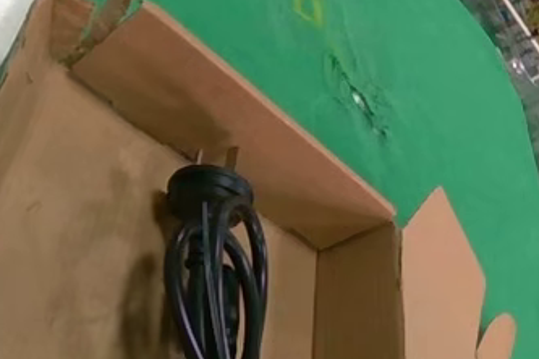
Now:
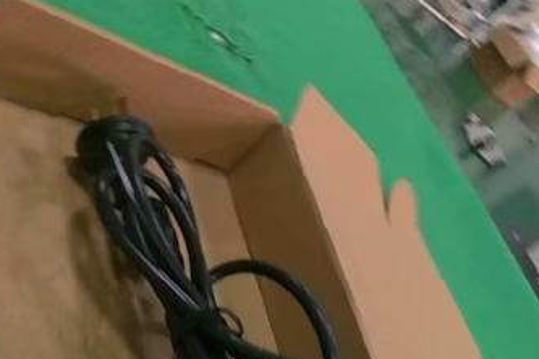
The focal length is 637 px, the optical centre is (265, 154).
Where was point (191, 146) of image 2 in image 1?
[290, 214]
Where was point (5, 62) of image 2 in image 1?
[126, 76]
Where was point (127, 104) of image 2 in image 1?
[236, 154]
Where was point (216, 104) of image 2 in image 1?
[330, 181]
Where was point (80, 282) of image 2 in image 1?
[119, 335]
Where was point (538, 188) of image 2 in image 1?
out of view
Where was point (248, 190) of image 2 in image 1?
[335, 280]
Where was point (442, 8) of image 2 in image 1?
out of view
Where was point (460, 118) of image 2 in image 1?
out of view
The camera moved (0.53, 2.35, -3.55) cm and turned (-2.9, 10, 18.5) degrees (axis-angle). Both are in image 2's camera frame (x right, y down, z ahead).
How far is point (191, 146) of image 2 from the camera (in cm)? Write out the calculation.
Same point in image 1: (290, 214)
Lens distortion: small
Without the rotation = (290, 214) rotated by (2.9, -10, -18.5) degrees = (193, 189)
Parallax in y = 189 - 146 = 43 px
Pixels from centre = 189 - 154 = 35 px
Depth = (focal length * move down - pixels from centre * move ahead) / parallax = (637 * 2.35 - 35 * (-3.55)) / 43 = (1496.95 - (-124.25)) / 43 = 1621.2 / 43 = 37.7 cm
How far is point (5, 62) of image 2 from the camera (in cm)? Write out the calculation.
Same point in image 1: (126, 76)
Lens distortion: small
Without the rotation = (126, 76) rotated by (2.9, -10, -18.5) degrees = (-20, 108)
Parallax in y = 108 - 62 = 46 px
Pixels from centre = 108 - 154 = -46 px
Depth = (focal length * move down - pixels from centre * move ahead) / parallax = (637 * 2.35 - (-46) * (-3.55)) / 46 = (1496.95 - 163.3) / 46 = 1333.65 / 46 = 29.0 cm
